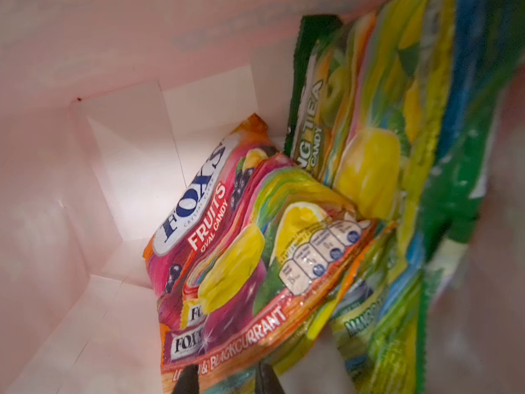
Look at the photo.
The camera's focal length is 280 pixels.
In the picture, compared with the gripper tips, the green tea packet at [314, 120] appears higher.
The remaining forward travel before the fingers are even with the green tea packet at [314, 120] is 9.6 cm.
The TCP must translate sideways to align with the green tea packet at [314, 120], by 4.9 cm right.
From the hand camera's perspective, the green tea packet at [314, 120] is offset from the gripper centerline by 6.2 cm up.
